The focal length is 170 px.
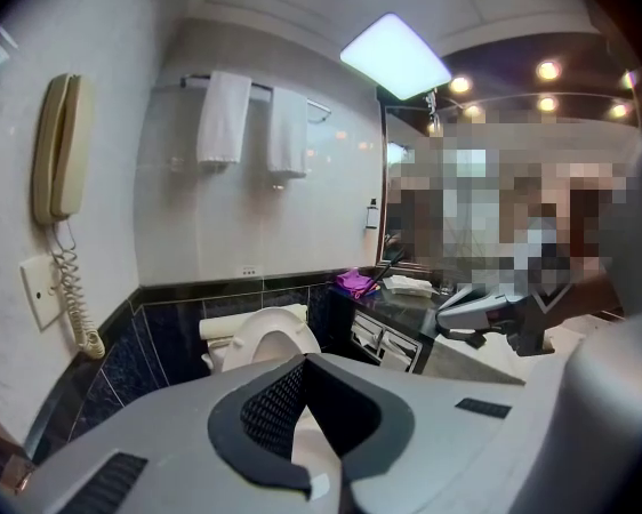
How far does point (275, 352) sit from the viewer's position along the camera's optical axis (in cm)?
51.6

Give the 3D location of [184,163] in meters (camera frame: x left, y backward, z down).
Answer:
(0.447, -0.441, -0.322)

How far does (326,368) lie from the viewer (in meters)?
0.083

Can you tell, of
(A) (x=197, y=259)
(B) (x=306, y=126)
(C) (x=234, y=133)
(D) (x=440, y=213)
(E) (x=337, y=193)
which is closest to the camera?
(C) (x=234, y=133)

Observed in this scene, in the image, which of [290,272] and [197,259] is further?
[290,272]

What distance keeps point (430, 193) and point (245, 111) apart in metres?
1.200

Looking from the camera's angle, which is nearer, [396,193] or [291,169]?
[291,169]

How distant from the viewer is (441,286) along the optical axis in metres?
0.935

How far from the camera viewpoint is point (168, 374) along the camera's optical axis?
0.471m

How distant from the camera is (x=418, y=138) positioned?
115.1cm

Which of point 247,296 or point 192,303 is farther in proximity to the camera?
point 247,296

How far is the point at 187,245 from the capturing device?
0.492m

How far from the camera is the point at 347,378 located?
7.2cm

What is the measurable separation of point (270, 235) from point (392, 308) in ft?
1.910

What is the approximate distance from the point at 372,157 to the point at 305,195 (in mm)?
527

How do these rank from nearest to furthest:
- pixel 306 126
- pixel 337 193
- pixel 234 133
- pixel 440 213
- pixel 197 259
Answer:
1. pixel 234 133
2. pixel 197 259
3. pixel 306 126
4. pixel 337 193
5. pixel 440 213

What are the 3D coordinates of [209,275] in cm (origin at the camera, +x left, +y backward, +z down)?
(40.3, -54.9, 6.5)

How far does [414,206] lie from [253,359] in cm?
136.2

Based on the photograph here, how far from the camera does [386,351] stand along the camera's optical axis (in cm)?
60.4

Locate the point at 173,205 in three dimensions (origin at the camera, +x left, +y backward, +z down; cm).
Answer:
(48.2, -44.4, -18.1)

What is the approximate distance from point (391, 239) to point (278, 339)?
0.928 metres

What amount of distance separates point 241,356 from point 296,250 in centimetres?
46.5

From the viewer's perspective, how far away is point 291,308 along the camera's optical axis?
69.9 centimetres
